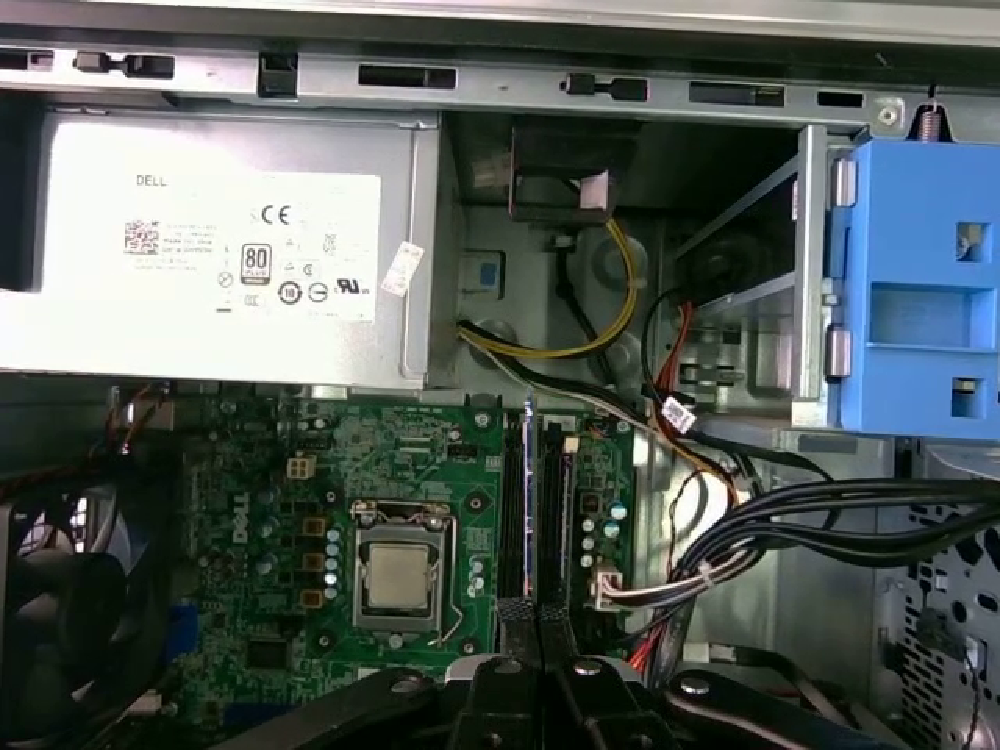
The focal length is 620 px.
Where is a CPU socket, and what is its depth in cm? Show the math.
Position in the image: (400, 577)
Edge pixels: (397, 632), (401, 523)
Span in the image = sqrt((401 - 397)**2 + (632 - 523)**2) = 109 px
True span ~ 5.5 cm
Depth = focal length * true span / span in the image = 620 * 5.5 / 109 = 31.3 cm
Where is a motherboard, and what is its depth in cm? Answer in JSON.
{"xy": [341, 519], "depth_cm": 31.8}
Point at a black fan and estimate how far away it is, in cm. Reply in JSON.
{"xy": [85, 539], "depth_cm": 22.4}
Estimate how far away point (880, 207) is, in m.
0.17
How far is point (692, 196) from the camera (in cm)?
27.2
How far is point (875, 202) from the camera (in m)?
0.17
